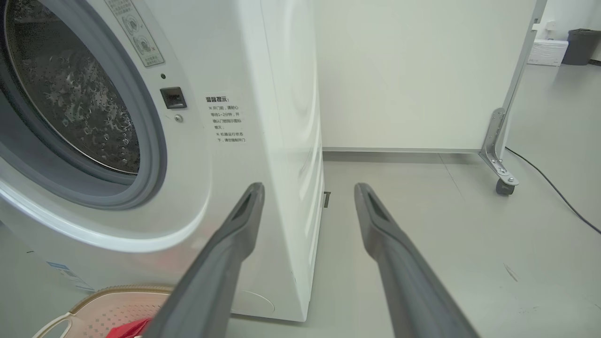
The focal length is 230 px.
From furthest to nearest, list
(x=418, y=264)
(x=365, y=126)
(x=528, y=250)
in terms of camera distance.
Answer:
(x=365, y=126), (x=528, y=250), (x=418, y=264)

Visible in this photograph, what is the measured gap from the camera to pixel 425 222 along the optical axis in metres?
0.643

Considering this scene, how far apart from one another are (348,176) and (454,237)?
386mm

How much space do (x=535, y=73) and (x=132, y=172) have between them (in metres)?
2.779

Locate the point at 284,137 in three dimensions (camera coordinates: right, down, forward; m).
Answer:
(-0.019, -0.056, 0.274)

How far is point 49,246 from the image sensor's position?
415 millimetres

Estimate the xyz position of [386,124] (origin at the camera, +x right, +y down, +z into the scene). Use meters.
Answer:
(0.292, -0.205, 0.778)

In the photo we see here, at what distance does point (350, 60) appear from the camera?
679 mm

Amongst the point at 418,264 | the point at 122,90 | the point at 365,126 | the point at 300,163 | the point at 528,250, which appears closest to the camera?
the point at 418,264

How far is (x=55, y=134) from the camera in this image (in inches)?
14.31

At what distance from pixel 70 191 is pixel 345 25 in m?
0.716

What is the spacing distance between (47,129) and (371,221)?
1.730ft

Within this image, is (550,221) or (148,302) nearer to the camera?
(148,302)

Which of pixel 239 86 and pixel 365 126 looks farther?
pixel 365 126

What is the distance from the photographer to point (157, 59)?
20.5 cm

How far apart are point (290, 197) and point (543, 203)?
0.812 m

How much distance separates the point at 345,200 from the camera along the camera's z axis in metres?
0.749

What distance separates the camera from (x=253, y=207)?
91mm

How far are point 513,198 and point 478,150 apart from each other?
19.2 centimetres

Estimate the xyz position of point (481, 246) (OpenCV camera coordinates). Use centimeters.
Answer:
(45.4, 15.6, 56.0)

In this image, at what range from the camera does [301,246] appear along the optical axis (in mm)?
391

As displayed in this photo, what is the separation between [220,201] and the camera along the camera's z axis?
27.3 cm

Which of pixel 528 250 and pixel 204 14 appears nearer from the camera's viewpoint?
pixel 204 14
